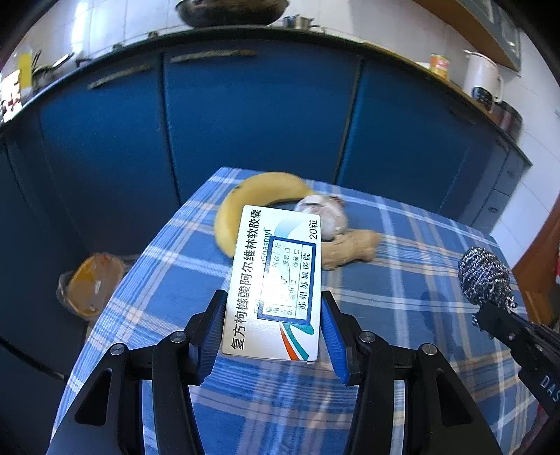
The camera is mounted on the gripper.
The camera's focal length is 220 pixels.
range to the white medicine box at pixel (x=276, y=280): 11.4 cm
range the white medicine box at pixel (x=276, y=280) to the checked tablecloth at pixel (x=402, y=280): 14.9 cm
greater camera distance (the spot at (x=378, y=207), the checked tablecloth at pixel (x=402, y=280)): the spot at (x=378, y=207)
